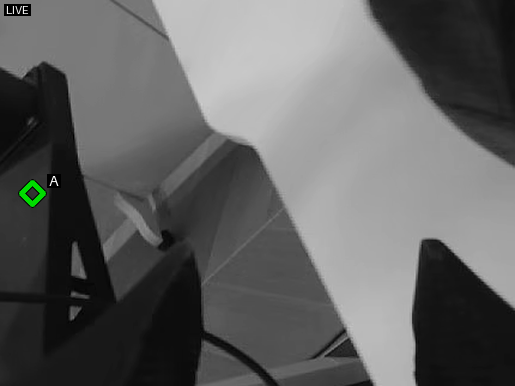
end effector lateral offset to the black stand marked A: left by 217 mm
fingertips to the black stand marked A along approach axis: 337 mm
